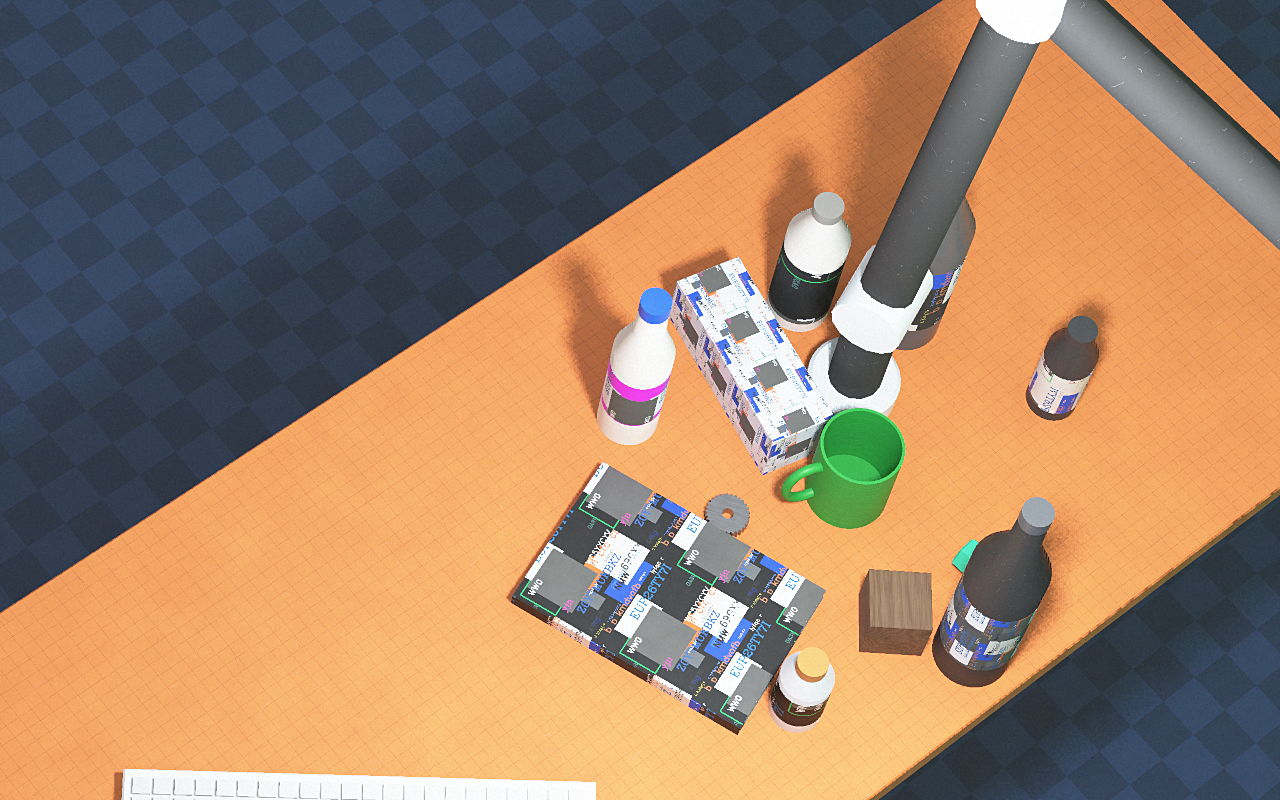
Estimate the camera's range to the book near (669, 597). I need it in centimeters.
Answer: 344
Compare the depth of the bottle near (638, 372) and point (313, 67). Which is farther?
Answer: point (313, 67)
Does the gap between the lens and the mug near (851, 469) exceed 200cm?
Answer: yes
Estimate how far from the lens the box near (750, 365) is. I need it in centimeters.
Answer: 351
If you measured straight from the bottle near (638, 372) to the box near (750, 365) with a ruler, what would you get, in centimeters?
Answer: 15
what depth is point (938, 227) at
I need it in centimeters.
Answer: 325
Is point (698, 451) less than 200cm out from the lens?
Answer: no
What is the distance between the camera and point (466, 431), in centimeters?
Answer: 352
